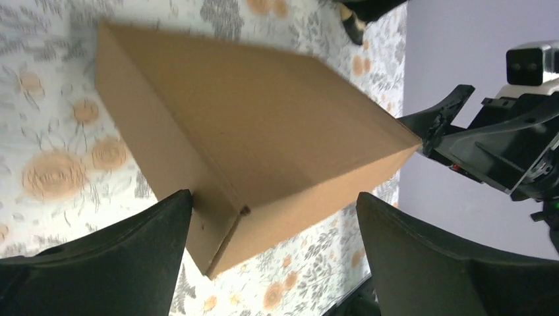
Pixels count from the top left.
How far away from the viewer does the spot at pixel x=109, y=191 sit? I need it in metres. That's 0.247 m.
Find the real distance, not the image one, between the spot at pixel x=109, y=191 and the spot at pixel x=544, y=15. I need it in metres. Estimated: 0.839 m.
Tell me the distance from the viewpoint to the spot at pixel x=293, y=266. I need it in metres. About 0.453 m.
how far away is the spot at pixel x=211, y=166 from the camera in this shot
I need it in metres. Depth: 0.135 m.
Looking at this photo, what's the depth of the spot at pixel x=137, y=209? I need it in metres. It's roughly 0.266 m from the lens.
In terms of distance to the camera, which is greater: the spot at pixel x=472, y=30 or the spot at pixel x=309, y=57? The spot at pixel x=472, y=30 is farther.
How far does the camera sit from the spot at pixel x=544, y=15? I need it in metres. That's 0.583 m.
